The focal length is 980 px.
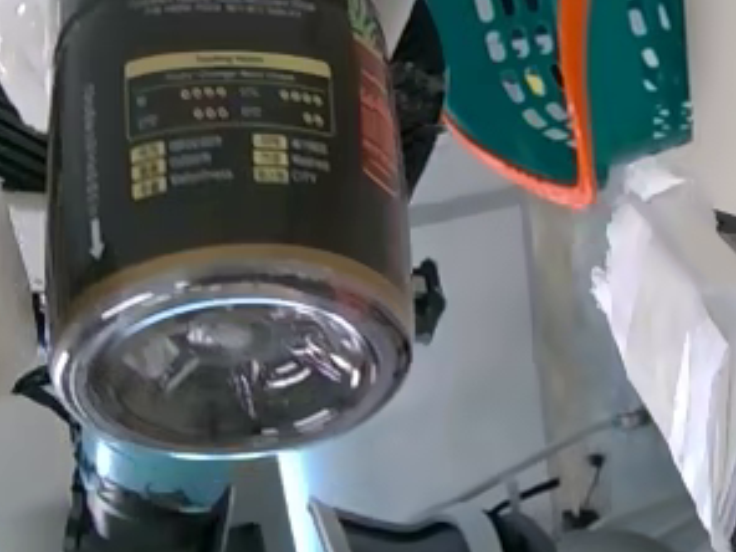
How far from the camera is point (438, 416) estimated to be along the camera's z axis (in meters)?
3.022

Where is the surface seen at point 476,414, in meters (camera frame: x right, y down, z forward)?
(0.335, 0.426, 3.047)

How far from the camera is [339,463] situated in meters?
2.994

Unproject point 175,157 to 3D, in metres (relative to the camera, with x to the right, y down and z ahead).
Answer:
(-0.029, -0.018, 0.147)

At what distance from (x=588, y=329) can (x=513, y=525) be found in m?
0.613

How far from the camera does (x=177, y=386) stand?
0.154 metres

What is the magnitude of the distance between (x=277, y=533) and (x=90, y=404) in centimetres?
276.1

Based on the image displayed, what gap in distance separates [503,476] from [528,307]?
66.3 centimetres

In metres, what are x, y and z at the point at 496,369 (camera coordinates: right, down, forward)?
(0.394, 0.285, 3.016)

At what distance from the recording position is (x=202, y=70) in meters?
0.154

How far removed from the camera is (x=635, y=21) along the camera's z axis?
487mm

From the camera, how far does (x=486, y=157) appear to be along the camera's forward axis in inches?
27.31

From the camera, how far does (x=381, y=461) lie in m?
3.025

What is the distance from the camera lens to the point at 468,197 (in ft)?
9.319

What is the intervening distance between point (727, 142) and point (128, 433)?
1.302 feet

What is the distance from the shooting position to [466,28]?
0.702 metres

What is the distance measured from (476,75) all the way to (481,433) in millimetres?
2457

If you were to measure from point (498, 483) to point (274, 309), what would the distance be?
2.393 metres
